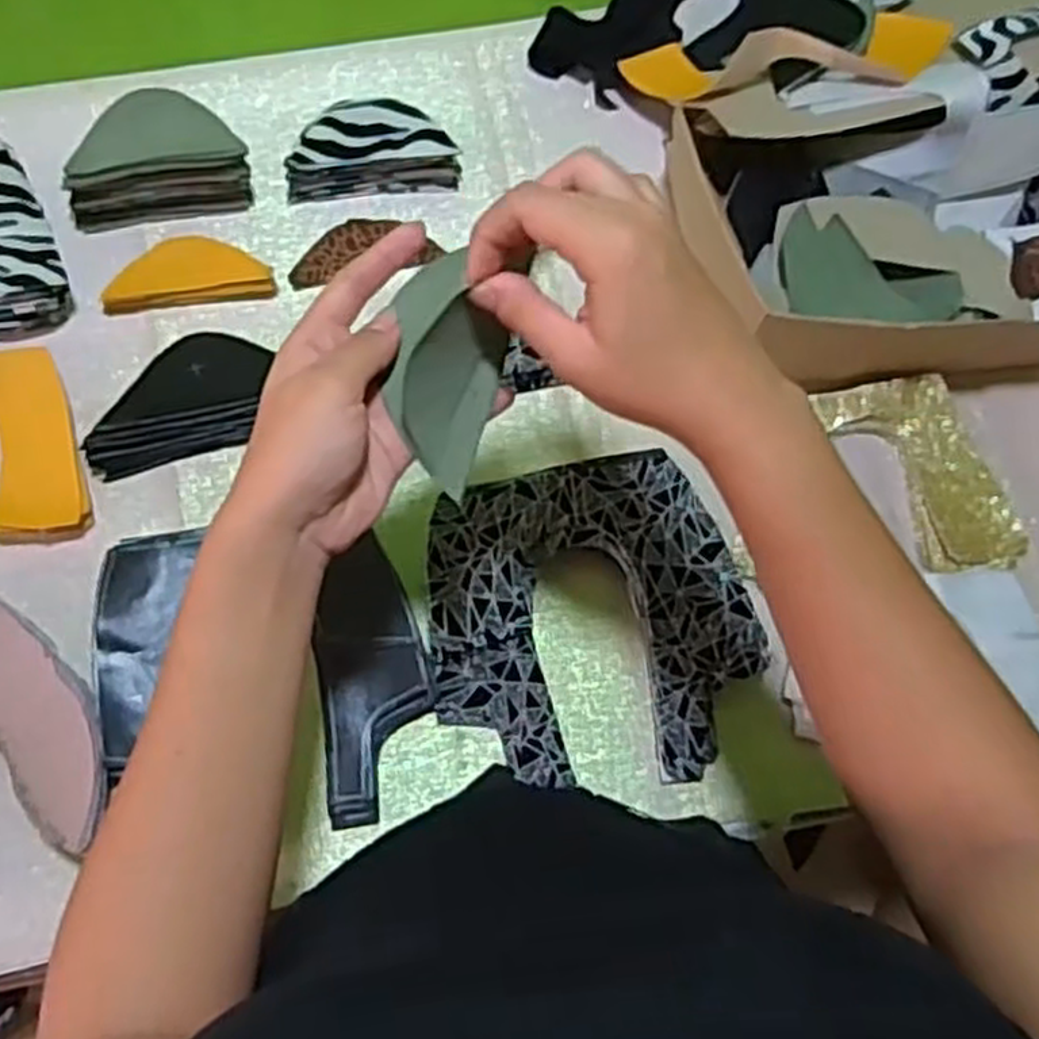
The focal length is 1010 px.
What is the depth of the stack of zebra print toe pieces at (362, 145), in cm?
69.5
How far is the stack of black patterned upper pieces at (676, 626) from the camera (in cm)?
60.2
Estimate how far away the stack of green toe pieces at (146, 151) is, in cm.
66.8
